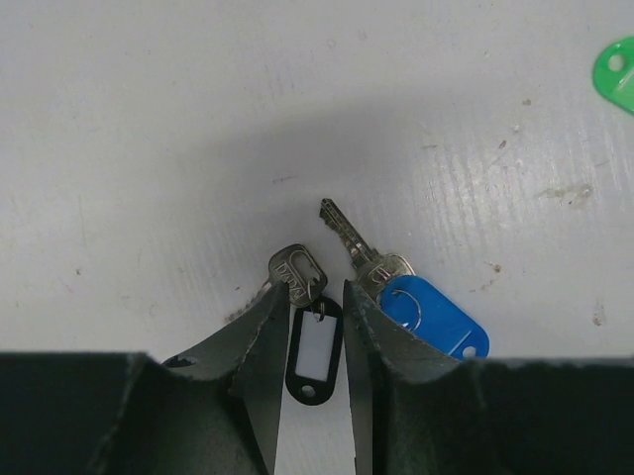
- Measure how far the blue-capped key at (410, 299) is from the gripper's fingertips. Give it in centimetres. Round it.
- roughly 4 centimetres
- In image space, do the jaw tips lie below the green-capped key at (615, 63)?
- Yes.
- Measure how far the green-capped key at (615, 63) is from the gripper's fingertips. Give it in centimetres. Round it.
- roughly 13 centimetres
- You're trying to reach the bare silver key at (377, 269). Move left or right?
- Right, I think.
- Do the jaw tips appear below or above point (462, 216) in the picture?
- In the picture, the jaw tips are below point (462, 216).
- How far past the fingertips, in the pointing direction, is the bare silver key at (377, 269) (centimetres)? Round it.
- 1 centimetre from the fingertips.
